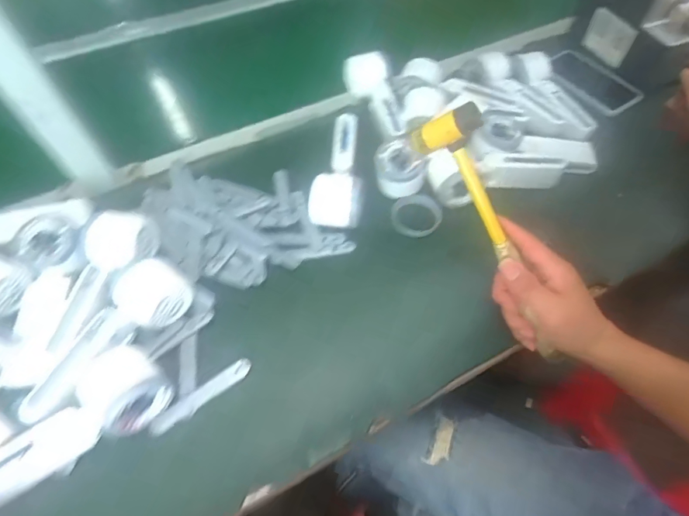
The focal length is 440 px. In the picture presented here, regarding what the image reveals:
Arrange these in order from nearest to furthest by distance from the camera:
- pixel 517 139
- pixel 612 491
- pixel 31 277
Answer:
pixel 612 491 → pixel 31 277 → pixel 517 139

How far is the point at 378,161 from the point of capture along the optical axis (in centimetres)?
52.3

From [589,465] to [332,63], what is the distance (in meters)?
1.018

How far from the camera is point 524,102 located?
1.917 feet

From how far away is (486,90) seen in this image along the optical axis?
0.592 metres

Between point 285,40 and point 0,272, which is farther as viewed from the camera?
point 285,40

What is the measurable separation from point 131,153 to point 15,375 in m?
0.898

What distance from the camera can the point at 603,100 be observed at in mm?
635

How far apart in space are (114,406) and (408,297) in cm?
29.1

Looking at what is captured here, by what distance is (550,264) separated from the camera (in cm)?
39.5

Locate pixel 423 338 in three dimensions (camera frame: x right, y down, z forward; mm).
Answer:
(85, 86, 466)

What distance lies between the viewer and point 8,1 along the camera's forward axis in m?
0.930

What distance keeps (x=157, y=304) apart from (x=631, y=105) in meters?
0.685

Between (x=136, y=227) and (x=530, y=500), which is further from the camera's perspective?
(x=136, y=227)

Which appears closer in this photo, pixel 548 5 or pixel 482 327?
pixel 482 327

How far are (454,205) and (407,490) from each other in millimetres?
336

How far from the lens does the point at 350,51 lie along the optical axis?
3.563 feet

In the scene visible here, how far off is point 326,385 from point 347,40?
2.926 ft

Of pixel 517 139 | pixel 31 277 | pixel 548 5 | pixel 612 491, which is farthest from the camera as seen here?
pixel 548 5

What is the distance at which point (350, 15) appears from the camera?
0.988m

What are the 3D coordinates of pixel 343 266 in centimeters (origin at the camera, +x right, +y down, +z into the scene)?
(0.0, 1.0, 49.8)

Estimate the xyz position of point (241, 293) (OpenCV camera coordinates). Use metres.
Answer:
(-0.106, 0.037, 0.473)

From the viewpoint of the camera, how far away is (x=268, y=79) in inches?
46.17
